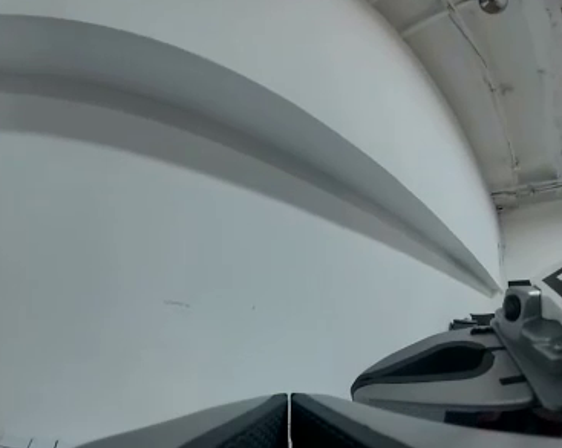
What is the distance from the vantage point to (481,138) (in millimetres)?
1956

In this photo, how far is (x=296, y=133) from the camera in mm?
580

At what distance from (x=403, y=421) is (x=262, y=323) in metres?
0.49

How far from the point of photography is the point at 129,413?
291 mm

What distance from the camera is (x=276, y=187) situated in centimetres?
61.9

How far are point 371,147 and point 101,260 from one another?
2.335ft

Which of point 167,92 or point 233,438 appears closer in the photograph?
point 233,438

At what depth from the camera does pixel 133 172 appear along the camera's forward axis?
42.5 cm

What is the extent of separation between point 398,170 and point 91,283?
87.9 centimetres

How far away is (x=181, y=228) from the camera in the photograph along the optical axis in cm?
45.5

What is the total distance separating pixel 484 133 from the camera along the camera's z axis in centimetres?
190.2

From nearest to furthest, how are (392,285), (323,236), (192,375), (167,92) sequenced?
(192,375), (167,92), (323,236), (392,285)

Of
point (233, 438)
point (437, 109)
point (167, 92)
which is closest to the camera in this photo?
point (233, 438)

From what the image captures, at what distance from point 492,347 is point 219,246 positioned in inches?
18.74

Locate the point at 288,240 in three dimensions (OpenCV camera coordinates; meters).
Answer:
(0.020, 0.043, 0.601)

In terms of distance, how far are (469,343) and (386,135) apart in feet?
2.56

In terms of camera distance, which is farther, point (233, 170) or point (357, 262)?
point (357, 262)

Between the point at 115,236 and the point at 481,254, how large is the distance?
7.033 ft

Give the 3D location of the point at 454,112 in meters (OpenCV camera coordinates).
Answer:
(1.528, -1.115, 1.807)

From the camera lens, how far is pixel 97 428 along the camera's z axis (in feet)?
0.81

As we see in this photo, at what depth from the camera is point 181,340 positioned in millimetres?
393

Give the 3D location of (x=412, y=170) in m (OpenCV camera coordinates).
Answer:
(0.491, -0.223, 0.823)
